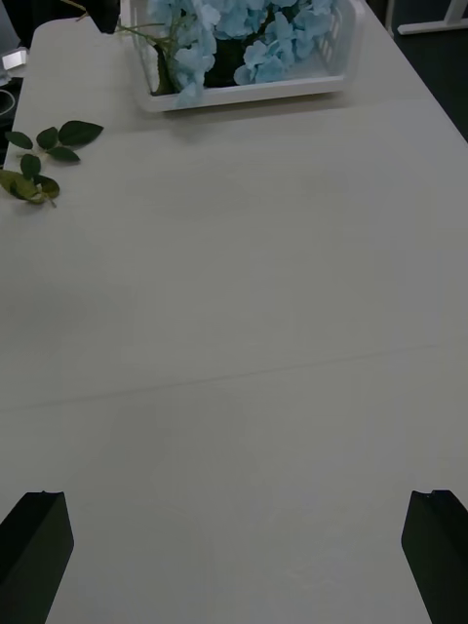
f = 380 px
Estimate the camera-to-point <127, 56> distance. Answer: 56.8 centimetres
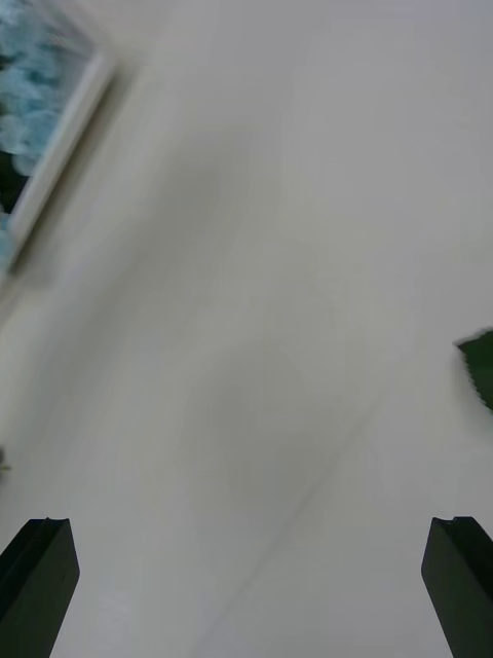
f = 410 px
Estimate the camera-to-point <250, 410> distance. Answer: 32.8 centimetres
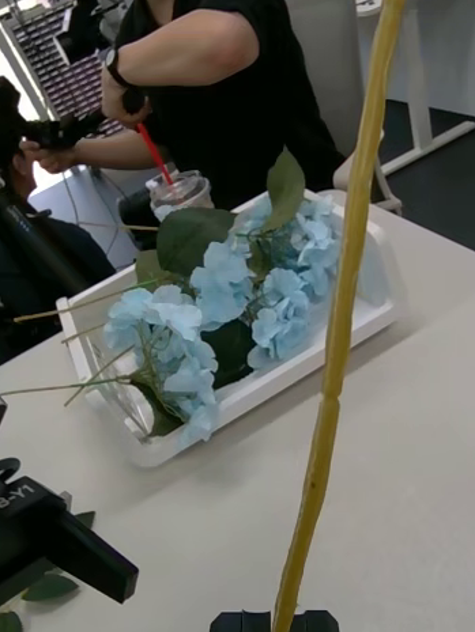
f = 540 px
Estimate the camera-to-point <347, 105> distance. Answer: 125.9 centimetres
